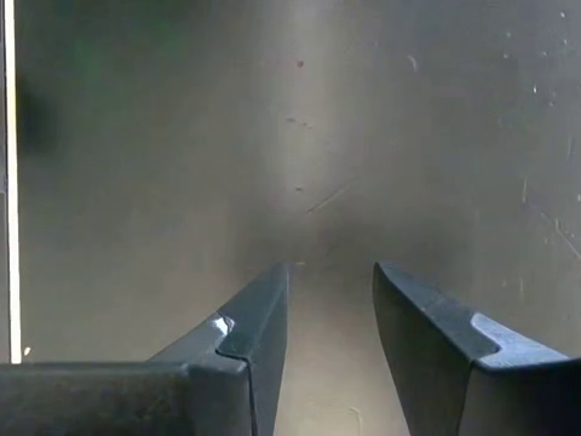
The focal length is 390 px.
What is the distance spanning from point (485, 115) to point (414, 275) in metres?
0.08

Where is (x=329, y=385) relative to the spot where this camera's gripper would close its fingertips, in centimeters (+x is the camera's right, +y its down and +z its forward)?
(0.4, 5.9, 7.3)

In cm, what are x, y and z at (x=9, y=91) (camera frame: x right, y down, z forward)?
(-14.5, -6.5, 20.5)

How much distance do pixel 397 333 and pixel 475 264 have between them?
4.27 inches

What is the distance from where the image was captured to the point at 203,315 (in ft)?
0.62

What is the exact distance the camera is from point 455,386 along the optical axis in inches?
2.47

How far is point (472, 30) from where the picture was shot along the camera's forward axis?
18.2cm

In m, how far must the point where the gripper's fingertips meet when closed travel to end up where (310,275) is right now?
0.08

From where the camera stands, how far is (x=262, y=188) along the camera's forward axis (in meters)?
0.19

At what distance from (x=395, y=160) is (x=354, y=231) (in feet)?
0.13

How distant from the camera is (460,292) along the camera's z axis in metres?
0.18

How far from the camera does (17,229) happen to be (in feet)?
0.66

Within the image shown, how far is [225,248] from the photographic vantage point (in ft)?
0.62

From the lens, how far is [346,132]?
0.610 ft

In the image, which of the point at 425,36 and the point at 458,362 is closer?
the point at 458,362

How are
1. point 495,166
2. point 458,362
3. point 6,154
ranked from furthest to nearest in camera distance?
point 6,154, point 495,166, point 458,362

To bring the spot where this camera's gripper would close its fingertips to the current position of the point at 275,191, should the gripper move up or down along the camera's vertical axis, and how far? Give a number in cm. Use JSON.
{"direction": "up", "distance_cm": 3.1}

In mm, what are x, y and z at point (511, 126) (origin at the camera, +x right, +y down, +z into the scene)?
(102, -42, 177)

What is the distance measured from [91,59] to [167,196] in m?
0.08

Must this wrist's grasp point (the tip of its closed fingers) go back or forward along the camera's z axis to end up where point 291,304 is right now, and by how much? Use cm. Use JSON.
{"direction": "forward", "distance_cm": 7.6}

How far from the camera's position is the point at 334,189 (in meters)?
0.18

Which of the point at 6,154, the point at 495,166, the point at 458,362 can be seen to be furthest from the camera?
the point at 6,154

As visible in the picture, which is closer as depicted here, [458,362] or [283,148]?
[458,362]

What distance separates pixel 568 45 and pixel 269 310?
19.4cm

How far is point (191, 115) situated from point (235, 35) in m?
0.04

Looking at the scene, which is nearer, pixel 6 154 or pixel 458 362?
pixel 458 362

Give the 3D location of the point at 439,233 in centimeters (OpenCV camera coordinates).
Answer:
(6.9, 0.7, 17.9)
